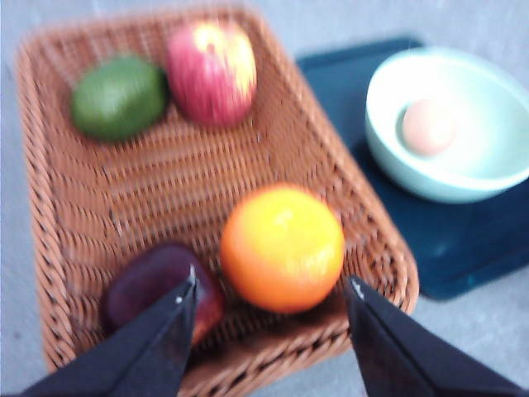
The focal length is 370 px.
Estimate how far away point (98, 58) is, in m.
0.318
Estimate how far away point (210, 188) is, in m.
0.296
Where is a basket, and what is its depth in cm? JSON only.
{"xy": [107, 202], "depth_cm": 27.8}
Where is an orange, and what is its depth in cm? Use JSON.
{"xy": [282, 243], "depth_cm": 21.0}
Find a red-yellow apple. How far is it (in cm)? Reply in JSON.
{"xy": [212, 74], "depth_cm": 27.4}
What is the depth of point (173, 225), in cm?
27.5
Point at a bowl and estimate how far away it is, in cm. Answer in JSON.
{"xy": [485, 161], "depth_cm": 32.2}
